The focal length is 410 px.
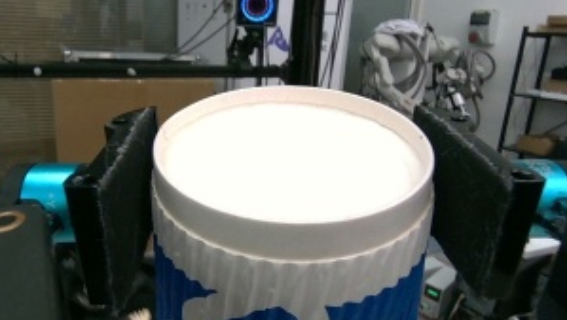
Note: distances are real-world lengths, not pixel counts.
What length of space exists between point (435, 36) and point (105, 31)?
7.538 feet

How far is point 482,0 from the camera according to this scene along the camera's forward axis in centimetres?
327.6

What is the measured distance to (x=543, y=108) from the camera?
119.53 inches

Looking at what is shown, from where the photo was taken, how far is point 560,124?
2.961 m

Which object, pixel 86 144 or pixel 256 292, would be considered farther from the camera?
pixel 86 144

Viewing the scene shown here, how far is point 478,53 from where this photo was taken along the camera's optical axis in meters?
3.318

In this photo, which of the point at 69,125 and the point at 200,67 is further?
the point at 69,125

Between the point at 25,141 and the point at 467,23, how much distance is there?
327.5cm

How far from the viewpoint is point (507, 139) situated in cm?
320.6

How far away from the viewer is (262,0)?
125.0 centimetres

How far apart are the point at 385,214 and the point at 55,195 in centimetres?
6.4

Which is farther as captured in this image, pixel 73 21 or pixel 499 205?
pixel 73 21

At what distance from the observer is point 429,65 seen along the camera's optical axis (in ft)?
10.190

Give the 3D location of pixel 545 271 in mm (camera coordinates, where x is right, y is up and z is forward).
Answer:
(970, -417, 1604)

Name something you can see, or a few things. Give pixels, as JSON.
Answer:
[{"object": "held cup", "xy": [292, 216]}]

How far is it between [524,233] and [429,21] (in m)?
3.916

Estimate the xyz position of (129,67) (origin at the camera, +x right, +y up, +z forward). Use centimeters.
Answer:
(-45.3, 27.4, 118.1)

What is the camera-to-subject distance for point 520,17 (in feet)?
10.129
